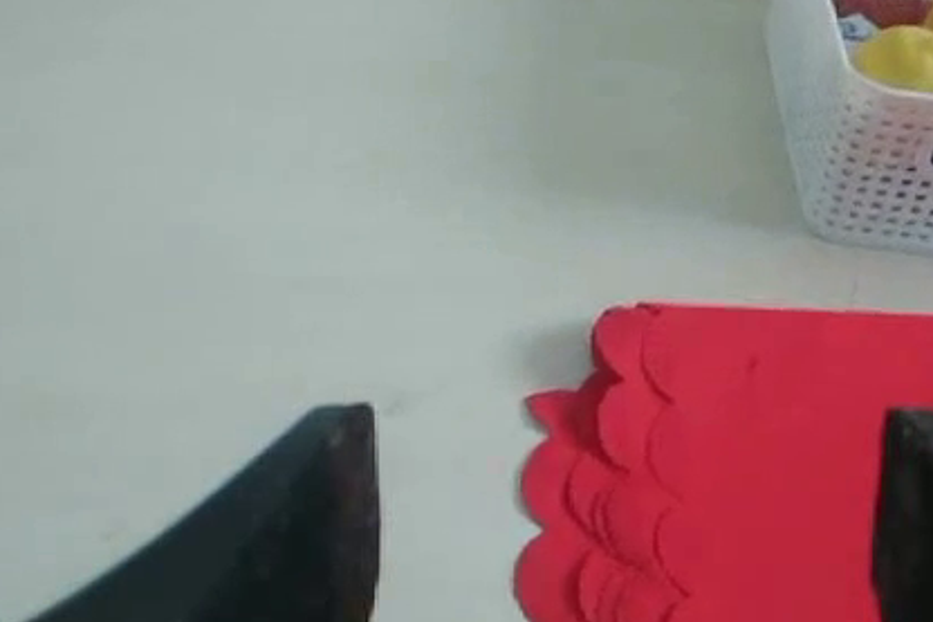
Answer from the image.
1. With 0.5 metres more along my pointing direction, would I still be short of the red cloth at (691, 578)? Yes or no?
No
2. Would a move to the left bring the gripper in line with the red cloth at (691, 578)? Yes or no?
No
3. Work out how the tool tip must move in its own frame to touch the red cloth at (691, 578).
0.020 metres to the right, 0.175 metres down and 0.195 metres forward
